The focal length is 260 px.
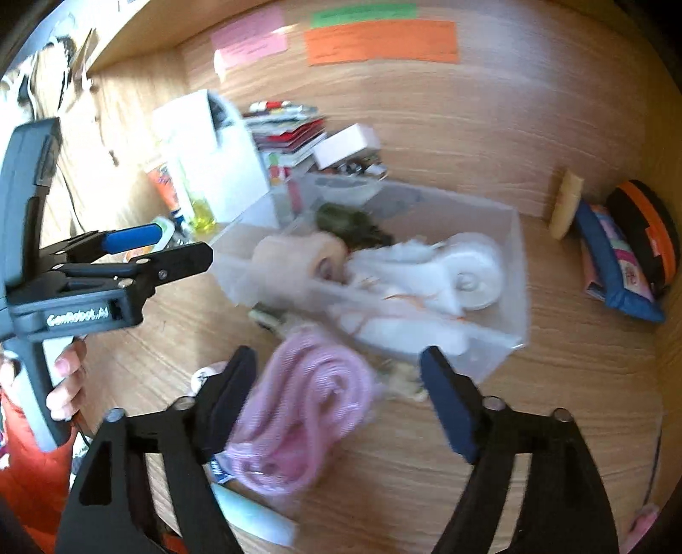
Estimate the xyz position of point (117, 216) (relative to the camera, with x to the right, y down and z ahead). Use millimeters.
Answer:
(-355, -107, 303)

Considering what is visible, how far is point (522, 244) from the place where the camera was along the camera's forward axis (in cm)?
17.2

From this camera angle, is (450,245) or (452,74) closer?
(450,245)

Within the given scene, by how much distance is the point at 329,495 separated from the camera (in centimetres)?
13.3

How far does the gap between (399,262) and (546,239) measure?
264 mm

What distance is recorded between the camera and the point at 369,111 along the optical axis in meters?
0.31

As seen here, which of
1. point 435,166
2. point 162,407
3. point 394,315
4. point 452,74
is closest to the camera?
point 394,315

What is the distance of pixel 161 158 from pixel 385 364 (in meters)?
0.45

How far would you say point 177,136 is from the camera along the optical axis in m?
0.27

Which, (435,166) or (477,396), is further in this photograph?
(435,166)

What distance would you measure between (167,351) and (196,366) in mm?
48

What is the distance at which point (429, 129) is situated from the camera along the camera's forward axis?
0.30 meters

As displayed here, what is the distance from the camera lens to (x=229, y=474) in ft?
0.46

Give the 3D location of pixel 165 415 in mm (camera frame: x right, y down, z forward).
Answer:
(-54, 41, 61)

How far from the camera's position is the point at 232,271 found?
0.700 feet

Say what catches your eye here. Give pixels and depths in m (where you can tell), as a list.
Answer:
- beige tape roll (299, 260): 0.204 m
- blue pouch (614, 269)
- clear plastic bin (503, 341)
- pink coiled cord (299, 418)

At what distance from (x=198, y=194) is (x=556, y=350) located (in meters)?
0.49

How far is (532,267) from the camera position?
0.818 ft
